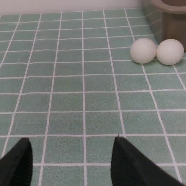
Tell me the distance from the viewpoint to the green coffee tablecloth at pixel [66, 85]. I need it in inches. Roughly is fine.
14 in

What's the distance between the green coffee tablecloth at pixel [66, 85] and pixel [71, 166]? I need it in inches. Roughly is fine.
5 in

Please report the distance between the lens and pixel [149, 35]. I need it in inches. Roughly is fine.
18 in

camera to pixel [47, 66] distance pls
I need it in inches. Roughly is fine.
15 in

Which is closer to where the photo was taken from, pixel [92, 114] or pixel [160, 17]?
pixel [92, 114]

